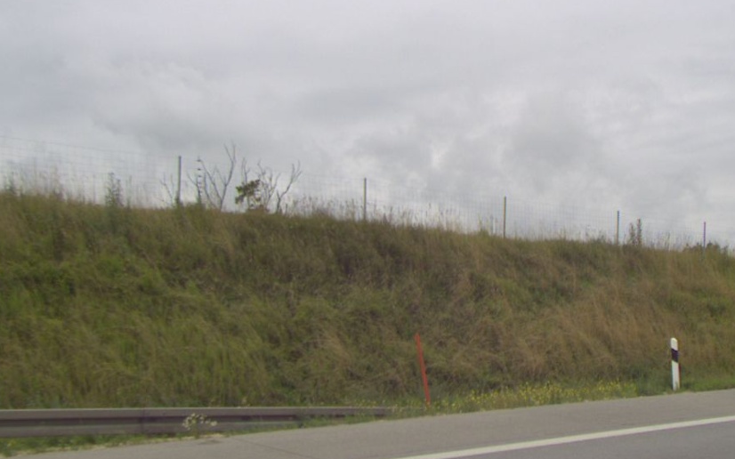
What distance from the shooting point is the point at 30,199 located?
59.6 feet

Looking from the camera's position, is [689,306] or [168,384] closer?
[168,384]

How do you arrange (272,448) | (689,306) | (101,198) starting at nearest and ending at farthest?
1. (272,448)
2. (101,198)
3. (689,306)

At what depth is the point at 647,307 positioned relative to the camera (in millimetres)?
24694

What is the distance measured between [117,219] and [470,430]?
982cm

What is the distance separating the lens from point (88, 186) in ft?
63.8

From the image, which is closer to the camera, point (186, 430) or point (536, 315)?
point (186, 430)

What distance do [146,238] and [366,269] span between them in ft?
16.6

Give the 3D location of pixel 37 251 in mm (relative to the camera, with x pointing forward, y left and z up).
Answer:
(16808, 6031, -411)

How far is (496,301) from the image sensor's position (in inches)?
837

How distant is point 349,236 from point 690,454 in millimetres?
13129

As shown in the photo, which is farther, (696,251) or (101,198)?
(696,251)

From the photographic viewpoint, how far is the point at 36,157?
1867cm

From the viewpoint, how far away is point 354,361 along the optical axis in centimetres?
1736

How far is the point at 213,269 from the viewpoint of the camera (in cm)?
1853

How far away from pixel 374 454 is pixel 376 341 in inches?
354

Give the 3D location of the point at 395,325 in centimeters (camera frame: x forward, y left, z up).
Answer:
(1889, -62, -198)

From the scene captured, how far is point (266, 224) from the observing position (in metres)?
20.7

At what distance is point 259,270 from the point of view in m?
19.3

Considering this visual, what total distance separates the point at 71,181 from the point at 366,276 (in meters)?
6.55

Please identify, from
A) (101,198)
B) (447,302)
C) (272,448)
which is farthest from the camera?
(447,302)

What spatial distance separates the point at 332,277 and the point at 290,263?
3.19 feet

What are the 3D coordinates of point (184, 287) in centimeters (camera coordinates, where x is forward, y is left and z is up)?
(1735, 350, -110)
